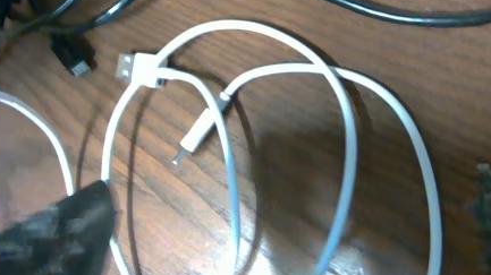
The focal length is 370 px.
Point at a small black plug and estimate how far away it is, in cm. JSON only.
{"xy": [73, 51], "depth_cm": 17.6}
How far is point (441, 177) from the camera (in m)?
0.108
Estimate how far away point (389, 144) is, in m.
0.116
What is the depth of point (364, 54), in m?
0.125
